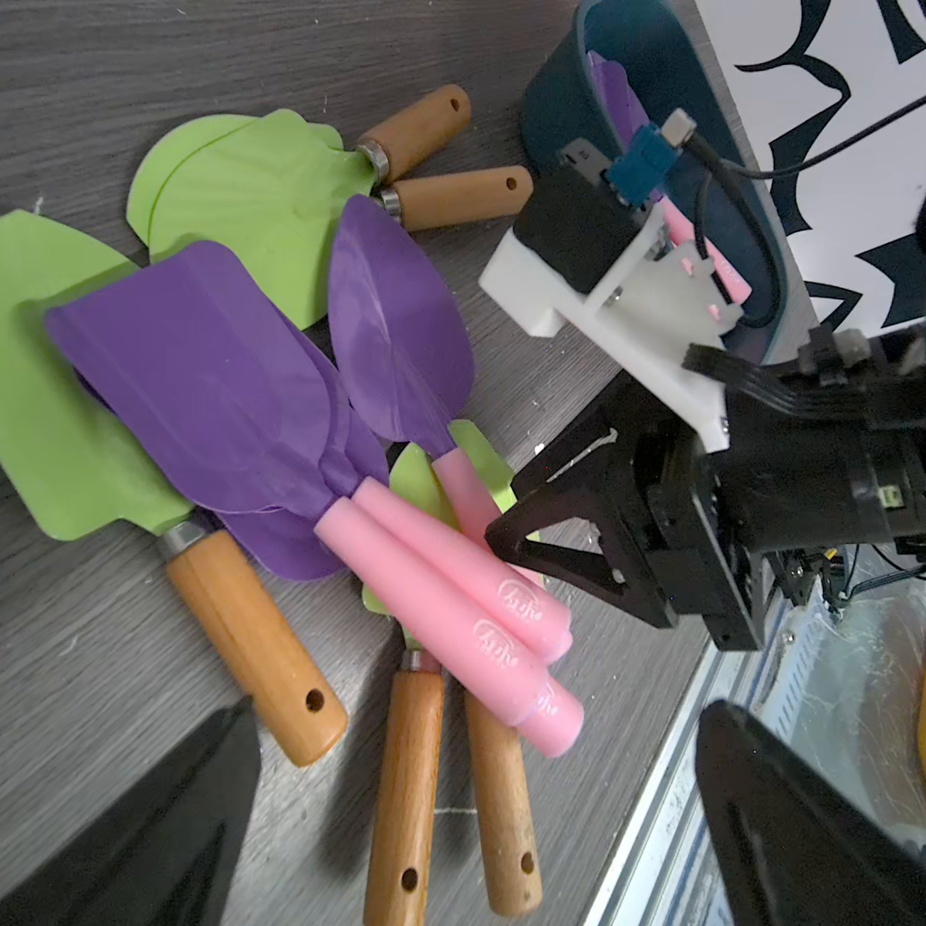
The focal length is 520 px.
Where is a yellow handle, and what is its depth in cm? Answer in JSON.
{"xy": [215, 580], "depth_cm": 16.8}
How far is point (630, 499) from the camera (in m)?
0.162
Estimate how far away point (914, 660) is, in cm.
61.7
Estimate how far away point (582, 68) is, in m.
0.281
